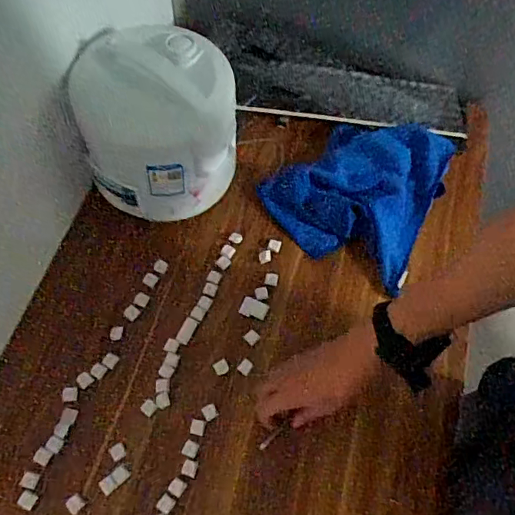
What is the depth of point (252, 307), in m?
0.713
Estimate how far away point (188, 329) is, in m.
0.686
